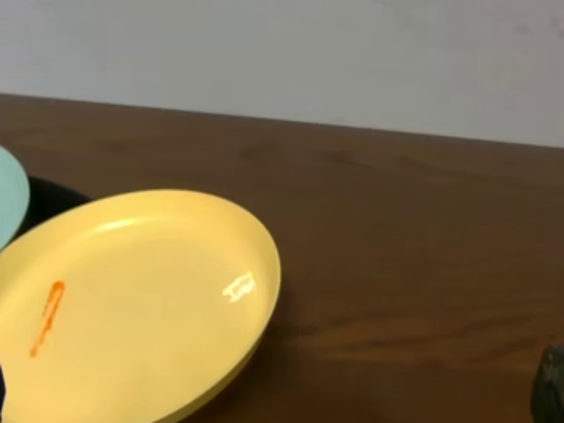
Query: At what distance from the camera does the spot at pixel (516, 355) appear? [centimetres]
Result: 34.5 cm
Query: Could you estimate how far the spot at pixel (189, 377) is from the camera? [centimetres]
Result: 27.3 cm
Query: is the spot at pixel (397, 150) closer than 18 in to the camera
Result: no
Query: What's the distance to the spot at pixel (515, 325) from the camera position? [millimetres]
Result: 367 mm
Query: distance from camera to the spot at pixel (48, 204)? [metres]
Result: 0.402 m
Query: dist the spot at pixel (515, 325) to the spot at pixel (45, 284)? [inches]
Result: 12.0 in
